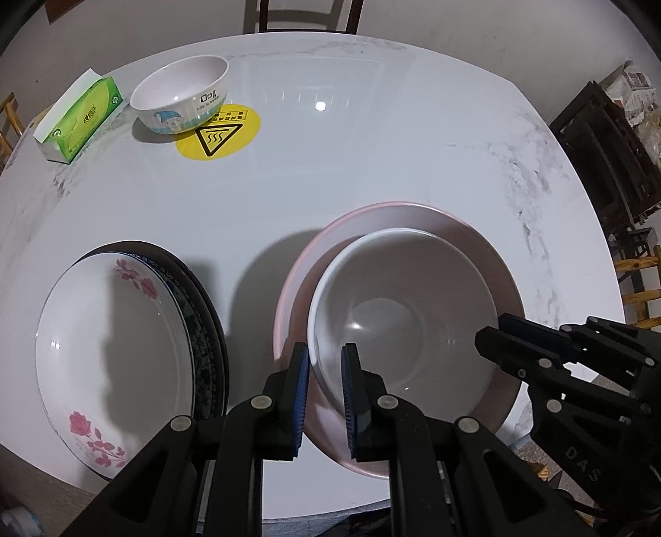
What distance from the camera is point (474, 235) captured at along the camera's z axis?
0.475 feet

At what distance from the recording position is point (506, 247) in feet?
0.837

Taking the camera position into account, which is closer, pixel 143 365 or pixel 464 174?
pixel 143 365

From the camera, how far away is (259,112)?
10.54 inches

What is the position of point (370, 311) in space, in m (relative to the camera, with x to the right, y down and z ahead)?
(0.027, 0.028, 0.174)

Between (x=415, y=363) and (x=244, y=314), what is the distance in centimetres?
13.1

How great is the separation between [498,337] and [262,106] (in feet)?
1.075

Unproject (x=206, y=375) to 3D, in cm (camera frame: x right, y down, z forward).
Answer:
(-7.9, 6.8, 14.6)

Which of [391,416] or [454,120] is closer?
[391,416]

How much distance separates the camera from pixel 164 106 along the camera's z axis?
0.179m

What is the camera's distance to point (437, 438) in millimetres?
61

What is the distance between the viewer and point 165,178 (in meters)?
0.223

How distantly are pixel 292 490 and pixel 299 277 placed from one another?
171mm

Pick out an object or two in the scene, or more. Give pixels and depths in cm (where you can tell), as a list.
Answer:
- plain white bowl [407, 318]: 17.5 cm
- green tissue box [78, 115]
- yellow heat-warning sticker [218, 135]: 24.9 cm
- wide pink plate [472, 236]: 14.5 cm
- small printed bowl [180, 93]: 24.5 cm
- dark patterned plate [207, 310]: 16.4 cm

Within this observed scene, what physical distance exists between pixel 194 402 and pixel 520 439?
0.309 metres

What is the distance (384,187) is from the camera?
0.251m

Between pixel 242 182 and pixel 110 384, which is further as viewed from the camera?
pixel 242 182

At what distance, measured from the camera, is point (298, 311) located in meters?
0.124
